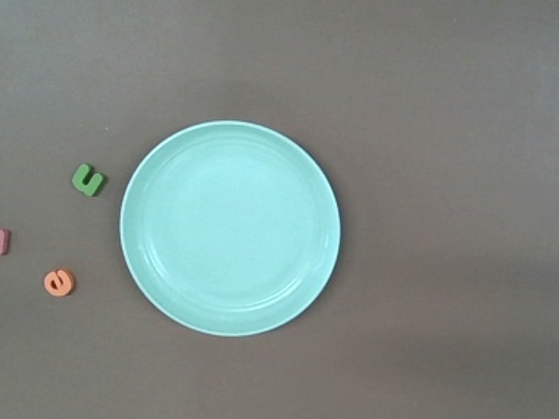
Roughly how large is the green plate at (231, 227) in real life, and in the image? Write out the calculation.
True span ≈ 19.9 cm
Opposite edges: (119, 228), (340, 228)
Span in the image = 340 - 119 = 221 px
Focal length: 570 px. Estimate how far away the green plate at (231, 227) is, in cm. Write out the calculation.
Distance from the camera = focal length * true span / span in the image = 570 * 19.9 / 221 = 51.3 cm
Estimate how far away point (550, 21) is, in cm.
50.3
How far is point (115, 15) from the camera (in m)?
0.498
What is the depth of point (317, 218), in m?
0.527
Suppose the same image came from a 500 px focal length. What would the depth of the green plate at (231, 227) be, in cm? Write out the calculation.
Distance from the camera = focal length * true span / span in the image = 500 * 19.9 / 221 = 45.0 cm
